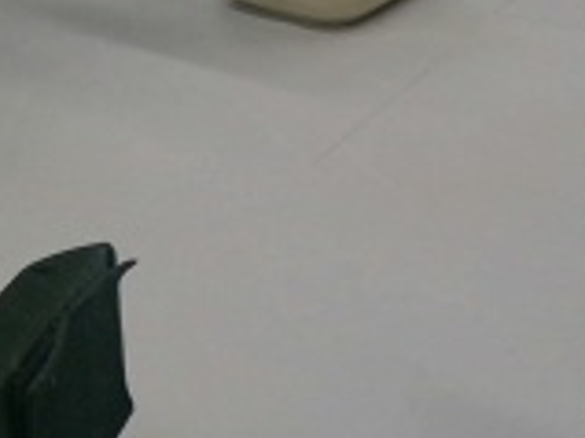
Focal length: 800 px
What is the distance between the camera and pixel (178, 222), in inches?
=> About 9.2 in
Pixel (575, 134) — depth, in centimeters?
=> About 25.5 cm
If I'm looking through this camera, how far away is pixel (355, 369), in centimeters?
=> About 18.1 cm
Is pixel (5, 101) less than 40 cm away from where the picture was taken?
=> Yes
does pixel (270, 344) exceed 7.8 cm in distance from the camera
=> Yes
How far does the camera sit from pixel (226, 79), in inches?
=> About 12.1 in
